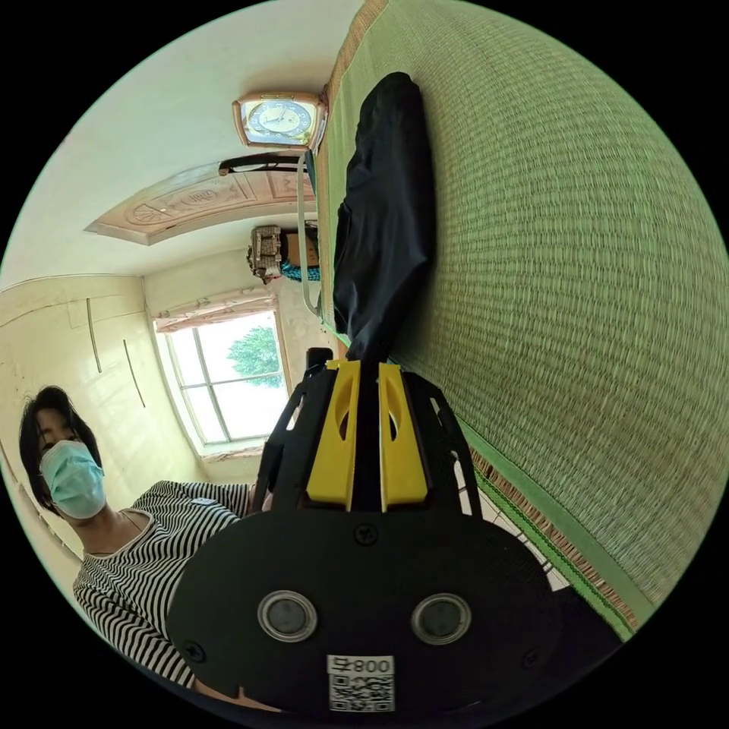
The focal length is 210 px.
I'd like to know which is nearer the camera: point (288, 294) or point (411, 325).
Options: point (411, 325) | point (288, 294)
point (411, 325)
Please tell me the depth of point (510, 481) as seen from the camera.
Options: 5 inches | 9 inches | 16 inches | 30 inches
5 inches
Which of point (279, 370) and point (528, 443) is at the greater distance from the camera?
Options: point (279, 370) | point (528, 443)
point (279, 370)
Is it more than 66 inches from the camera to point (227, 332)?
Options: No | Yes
Yes
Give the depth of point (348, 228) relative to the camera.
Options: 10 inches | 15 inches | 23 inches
15 inches
